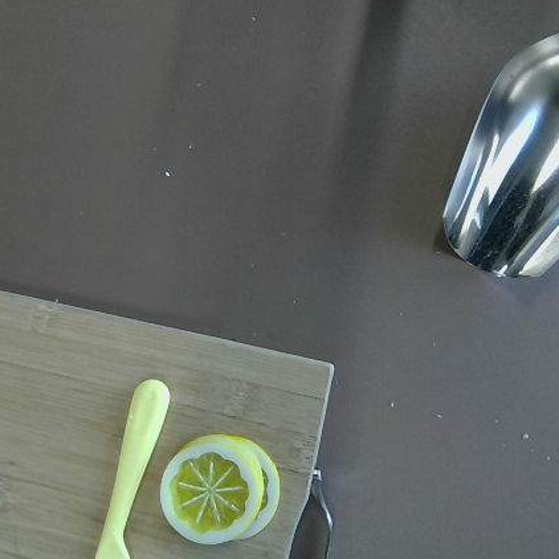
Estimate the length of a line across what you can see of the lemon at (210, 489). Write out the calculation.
Physical span ≈ 6.1 cm
Opposite edges: (160, 489), (264, 489)
Apparent span = 264 - 160 = 104 px
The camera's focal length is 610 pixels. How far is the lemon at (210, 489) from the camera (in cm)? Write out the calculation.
Depth = focal length · physical span / apparent span = 610 · 6.1 / 104 = 35.8 cm
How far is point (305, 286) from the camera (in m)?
0.390
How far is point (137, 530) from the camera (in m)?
0.368
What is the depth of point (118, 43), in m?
0.418
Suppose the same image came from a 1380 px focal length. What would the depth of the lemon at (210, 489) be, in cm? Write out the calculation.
Depth = focal length · physical span / apparent span = 1380 · 6.1 / 104 = 80.9 cm
